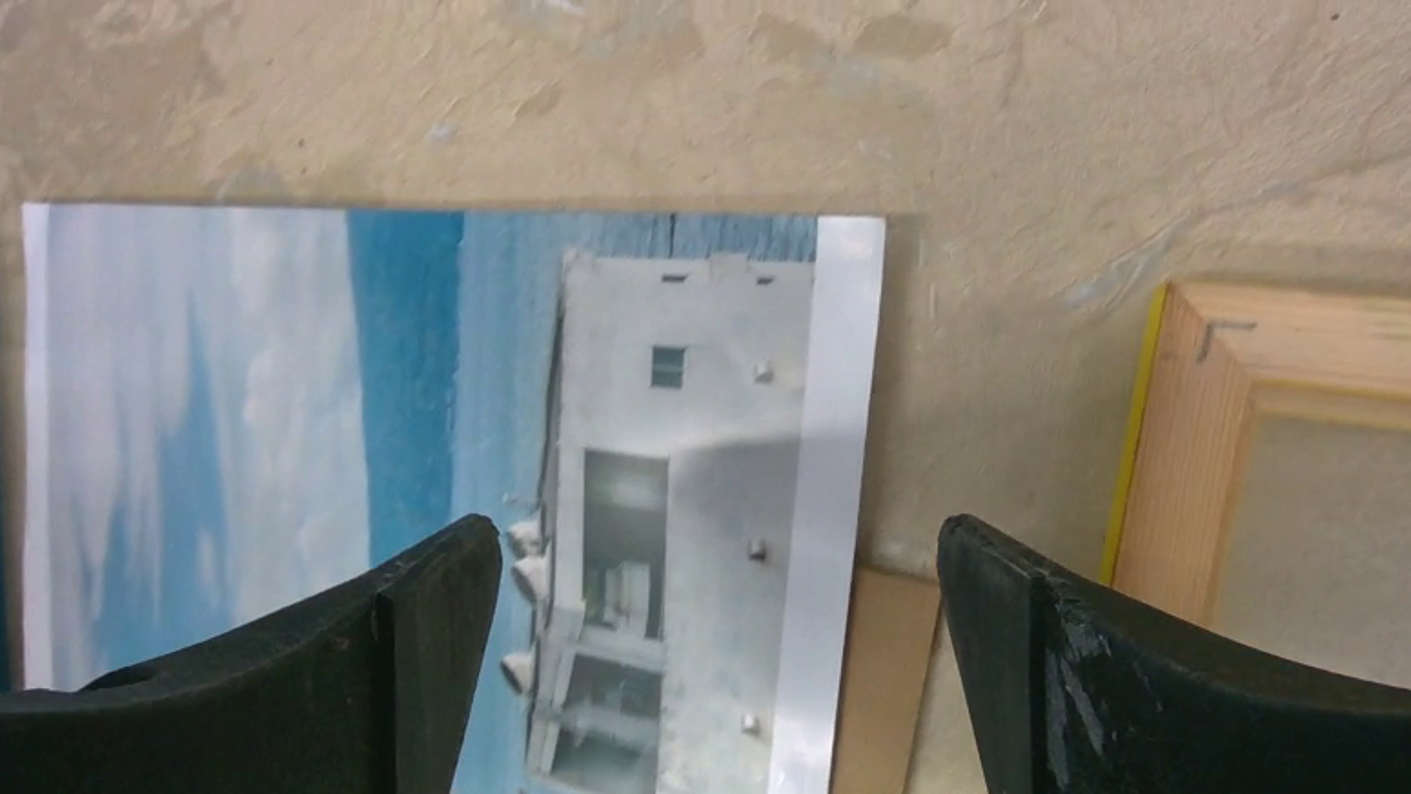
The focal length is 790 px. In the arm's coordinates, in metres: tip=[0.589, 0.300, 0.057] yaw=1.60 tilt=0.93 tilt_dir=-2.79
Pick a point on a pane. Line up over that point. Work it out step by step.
Pane: pixel (1351, 592)
Spot straight below the gripper: (773, 514)
Offset right in the picture ~ 0.109 m
Offset up in the picture ~ -0.010 m
Picture right, in the arm's axes = (cos(yaw), sin(yaw)) = (cos(1.60), sin(1.60)) = (-0.029, 1.000)
Picture up, in the arm's axes = (-sin(yaw), cos(yaw)) = (-1.000, -0.029)
Move = offset right * picture right + offset up * picture up = 0.109 * (-0.029, 1.000) + (-0.010) * (-1.000, -0.029) = (0.007, 0.109) m
New position = tip + move = (0.589, 0.300) + (0.007, 0.109) = (0.596, 0.409) m
Distance to move = sqrt(0.007**2 + 0.109**2) = 0.109 m
Lined up to begin with (within 0.02 m)? 0.109 >= 0.02, so no
